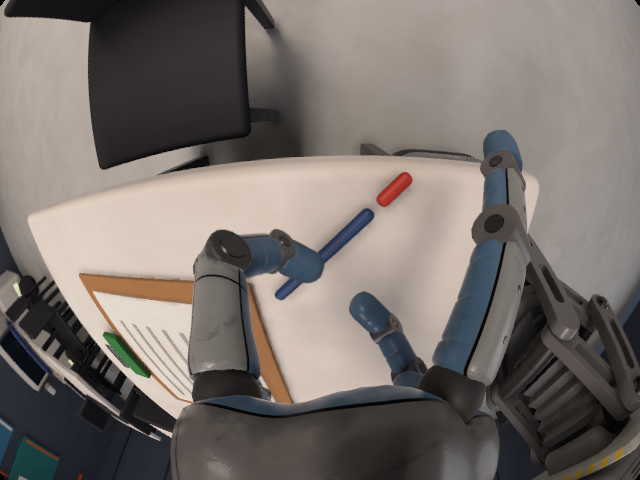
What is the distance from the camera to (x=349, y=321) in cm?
26.1

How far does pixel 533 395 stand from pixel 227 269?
1.691 feet

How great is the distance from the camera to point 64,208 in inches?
7.94

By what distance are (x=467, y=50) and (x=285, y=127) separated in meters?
0.824

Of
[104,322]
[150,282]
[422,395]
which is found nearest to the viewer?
[422,395]

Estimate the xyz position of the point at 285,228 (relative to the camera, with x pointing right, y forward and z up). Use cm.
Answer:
(-3.0, 20.6, 1.0)

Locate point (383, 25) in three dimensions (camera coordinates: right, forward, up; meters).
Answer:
(0.234, 0.606, 0.791)

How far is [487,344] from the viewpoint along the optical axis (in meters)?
0.036

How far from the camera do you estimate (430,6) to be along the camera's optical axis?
0.534 metres

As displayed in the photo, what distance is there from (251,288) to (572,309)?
0.454m

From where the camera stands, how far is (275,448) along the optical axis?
0.080 ft

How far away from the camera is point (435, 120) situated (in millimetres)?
778

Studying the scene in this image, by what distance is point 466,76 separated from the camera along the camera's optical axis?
66.9cm

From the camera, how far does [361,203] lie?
0.192m

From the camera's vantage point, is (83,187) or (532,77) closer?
(532,77)

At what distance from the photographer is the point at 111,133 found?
0.392 metres

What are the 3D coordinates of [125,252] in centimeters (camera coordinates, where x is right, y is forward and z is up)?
(-24.3, 22.9, -1.6)

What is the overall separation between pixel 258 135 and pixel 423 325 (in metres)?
0.853

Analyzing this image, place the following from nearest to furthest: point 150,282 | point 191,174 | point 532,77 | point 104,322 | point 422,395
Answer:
point 422,395
point 191,174
point 150,282
point 104,322
point 532,77

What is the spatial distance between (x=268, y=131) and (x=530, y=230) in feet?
4.726

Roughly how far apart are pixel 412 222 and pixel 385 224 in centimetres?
2.5

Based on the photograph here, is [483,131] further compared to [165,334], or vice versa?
[483,131]

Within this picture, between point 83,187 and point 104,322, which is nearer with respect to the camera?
point 104,322
